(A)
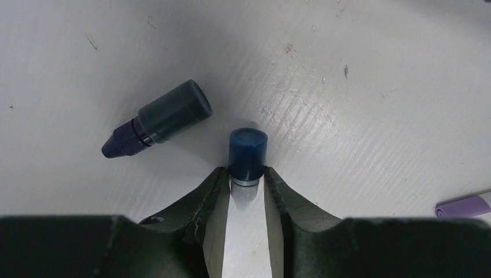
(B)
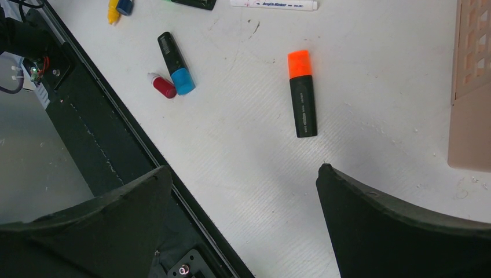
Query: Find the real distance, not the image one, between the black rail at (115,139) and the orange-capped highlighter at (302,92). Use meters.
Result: Looks like 0.32 m.
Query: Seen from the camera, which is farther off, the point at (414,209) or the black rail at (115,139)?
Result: It would be the black rail at (115,139).
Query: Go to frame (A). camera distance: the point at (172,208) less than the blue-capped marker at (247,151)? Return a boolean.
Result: true
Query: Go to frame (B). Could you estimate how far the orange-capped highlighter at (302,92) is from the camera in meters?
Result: It's about 0.30 m away.
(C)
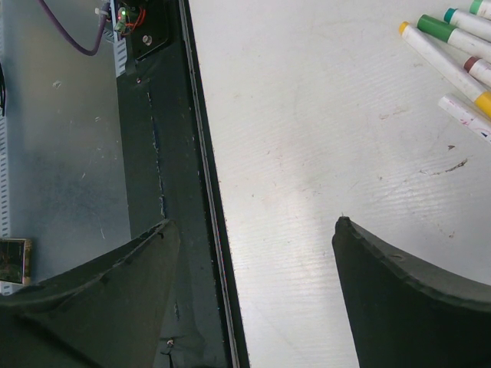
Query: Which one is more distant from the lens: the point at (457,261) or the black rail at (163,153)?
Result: The black rail at (163,153), it's more distant.
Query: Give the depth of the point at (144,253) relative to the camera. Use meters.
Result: 0.11 m.
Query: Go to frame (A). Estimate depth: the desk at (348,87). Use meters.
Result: Around 0.14 m.
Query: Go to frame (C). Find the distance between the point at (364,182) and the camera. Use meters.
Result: About 0.30 m from the camera.
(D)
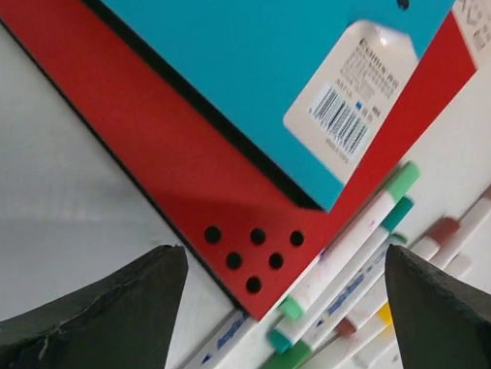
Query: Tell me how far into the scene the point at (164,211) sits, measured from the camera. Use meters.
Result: The camera is 0.17 m from the point at (164,211).
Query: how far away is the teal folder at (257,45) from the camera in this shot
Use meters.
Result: Roughly 0.17 m from the viewpoint.
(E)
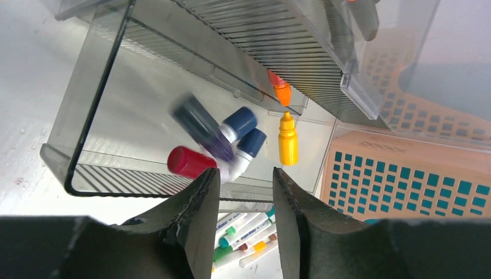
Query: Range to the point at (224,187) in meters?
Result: 0.21 m, roughly.
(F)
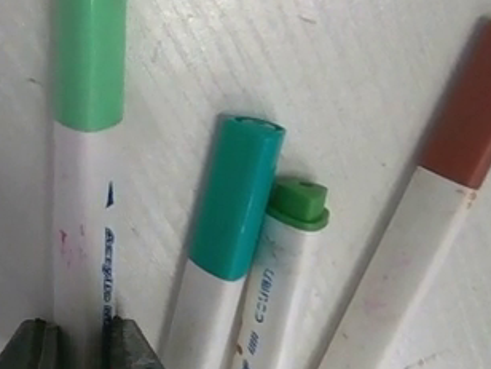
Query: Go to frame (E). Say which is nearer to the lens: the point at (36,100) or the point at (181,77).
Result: The point at (36,100).
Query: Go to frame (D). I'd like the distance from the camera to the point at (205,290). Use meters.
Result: Depth: 0.19 m.
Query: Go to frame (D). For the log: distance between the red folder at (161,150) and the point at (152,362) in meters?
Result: It comes to 0.08 m.
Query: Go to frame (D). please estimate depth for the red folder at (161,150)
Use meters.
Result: About 0.16 m from the camera.
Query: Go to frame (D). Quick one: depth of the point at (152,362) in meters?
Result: Its depth is about 0.12 m.
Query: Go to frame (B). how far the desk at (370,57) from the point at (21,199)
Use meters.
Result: Approximately 0.69 m.
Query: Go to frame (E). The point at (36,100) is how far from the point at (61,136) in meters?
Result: Best guess: 0.08 m.
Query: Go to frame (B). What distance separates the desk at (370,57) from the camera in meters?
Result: About 0.29 m.
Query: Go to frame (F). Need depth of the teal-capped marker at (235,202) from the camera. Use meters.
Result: 0.14 m.
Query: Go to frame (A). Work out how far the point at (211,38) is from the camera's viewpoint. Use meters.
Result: It's roughly 0.12 m from the lens.
